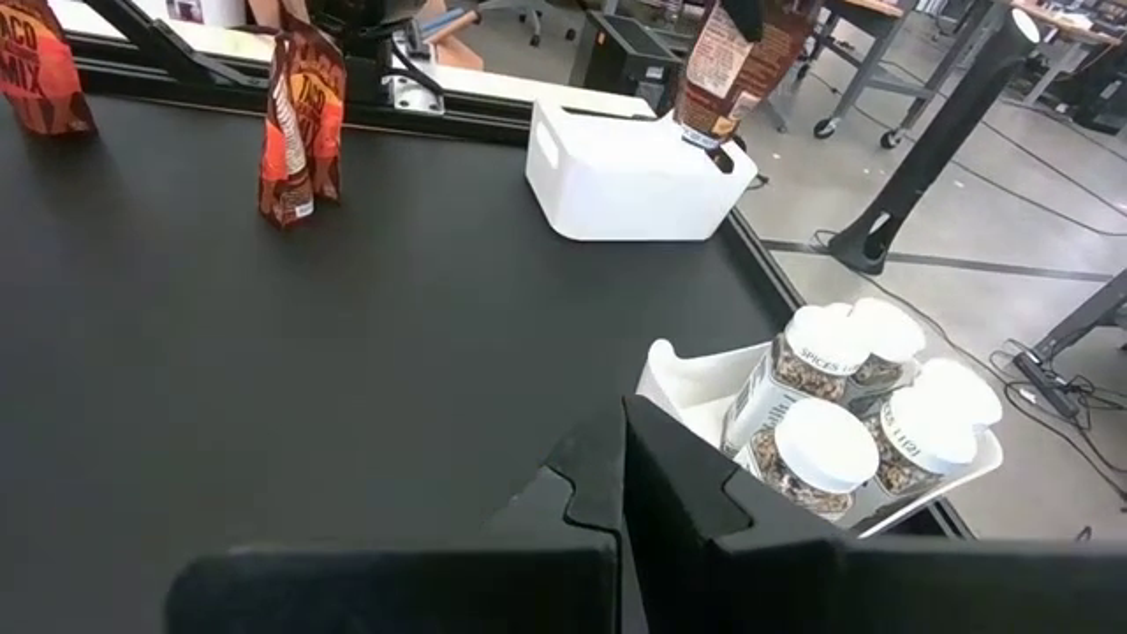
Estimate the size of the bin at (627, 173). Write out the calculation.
Physical span ≈ 20.4 cm
Opposite edges: (526, 166), (737, 196)
Span in the image = sqrt((737 - 526)^2 + (196 - 166)^2) = 213 px
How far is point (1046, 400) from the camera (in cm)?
192.2
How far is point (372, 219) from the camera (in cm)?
46.9
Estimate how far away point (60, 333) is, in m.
0.322
